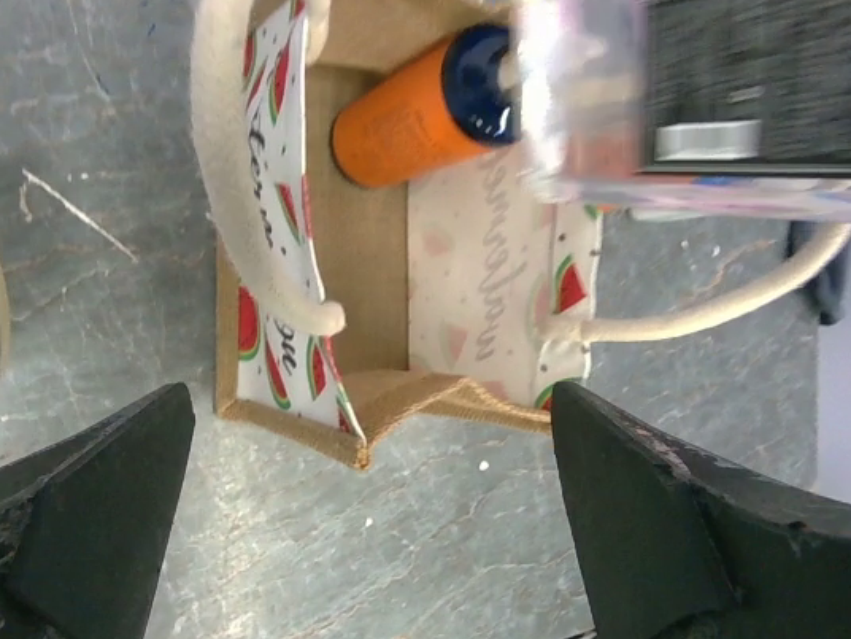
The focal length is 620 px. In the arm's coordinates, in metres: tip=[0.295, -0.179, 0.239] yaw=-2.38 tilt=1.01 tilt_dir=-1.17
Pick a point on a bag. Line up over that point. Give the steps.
Bag: at (472, 398)
Spot straight below the gripper: (175, 366)
Offset right in the image ≈ 0.090 m
Offset up in the image ≈ -0.011 m
Image right, in the arm's axes = (cos(yaw), sin(yaw)) = (cos(-2.38), sin(-2.38)) = (-0.724, -0.690)
Image up, in the arm's axes = (-sin(yaw), cos(yaw)) = (0.690, -0.724)
Move = offset right · image right + offset up · image up = 0.090 · (-0.724, -0.690) + (-0.011) · (0.690, -0.724) = (-0.073, -0.054) m
Target = tip + move = (0.295, -0.179) + (-0.073, -0.054) = (0.222, -0.233) m
Length of the move = √((-0.073)² + (-0.054)²) = 0.091 m
Lined up before the move (within 0.02 m)? 0.091 ≥ 0.02, so no
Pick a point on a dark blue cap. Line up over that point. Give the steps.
Dark blue cap: at (470, 83)
Spot straight below the gripper: (175, 366)
Offset right in the image ≈ 0.096 m
Offset up in the image ≈ 0.125 m
Image right, in the arm's axes = (cos(yaw), sin(yaw)) = (cos(-2.38), sin(-2.38)) = (-0.724, -0.690)
Image up, in the arm's axes = (-sin(yaw), cos(yaw)) = (0.690, -0.724)
Move = offset right · image right + offset up · image up = 0.096 · (-0.724, -0.690) + 0.125 · (0.690, -0.724) = (0.017, -0.157) m
Target = tip + move = (0.295, -0.179) + (0.017, -0.157) = (0.312, -0.336) m
Length of the move = √(0.017² + (-0.157)²) = 0.158 m
Lined up before the move (within 0.02 m)? 0.158 ≥ 0.02, so no
